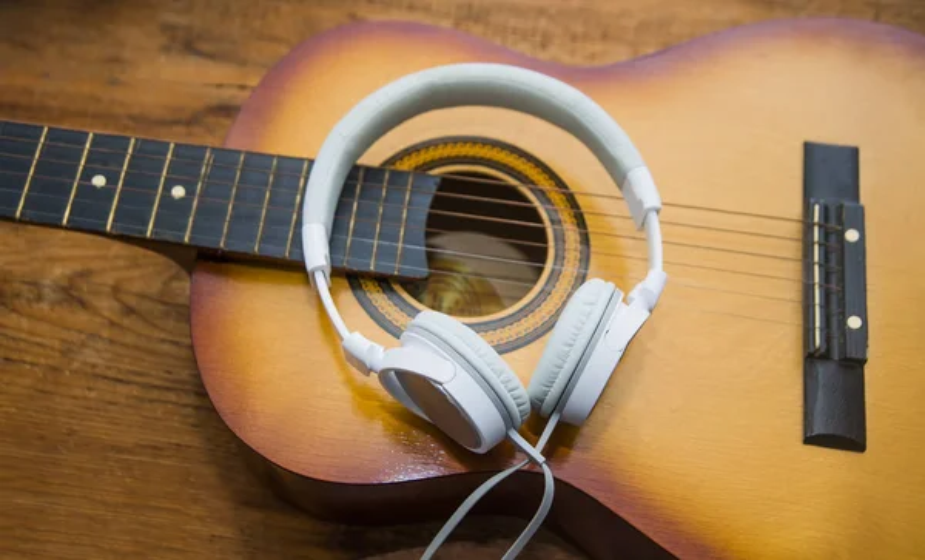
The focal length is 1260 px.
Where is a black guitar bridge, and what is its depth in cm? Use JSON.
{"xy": [834, 300], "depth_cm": 67.0}
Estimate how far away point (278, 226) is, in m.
0.68
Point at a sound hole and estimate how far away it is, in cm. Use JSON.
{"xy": [480, 247], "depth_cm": 76.5}
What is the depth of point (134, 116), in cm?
79.3
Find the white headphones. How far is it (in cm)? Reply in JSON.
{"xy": [450, 344], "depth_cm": 58.3}
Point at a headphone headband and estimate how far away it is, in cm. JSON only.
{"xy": [469, 94], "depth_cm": 67.1}
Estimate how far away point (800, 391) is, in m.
0.66
